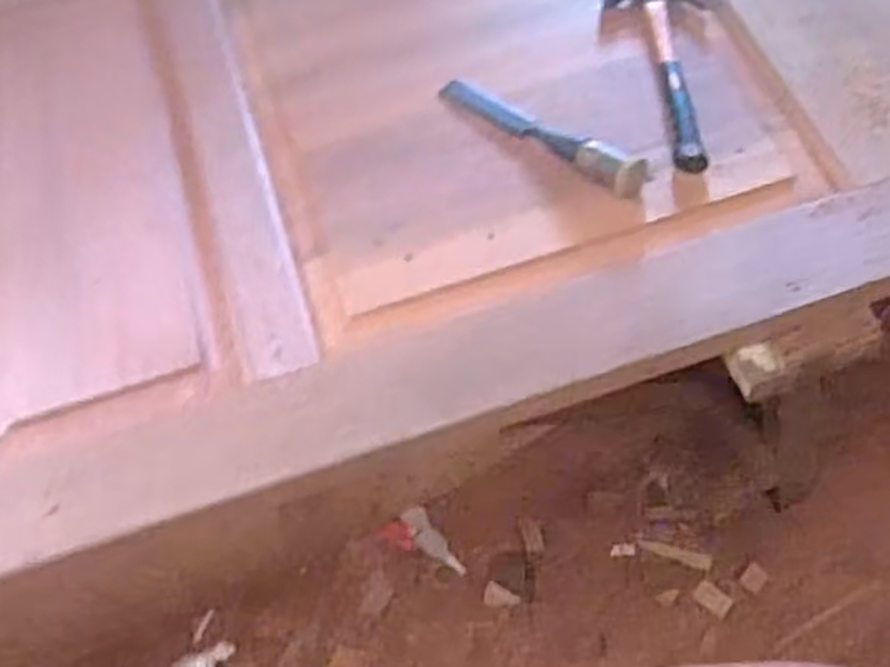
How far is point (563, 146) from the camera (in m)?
0.963
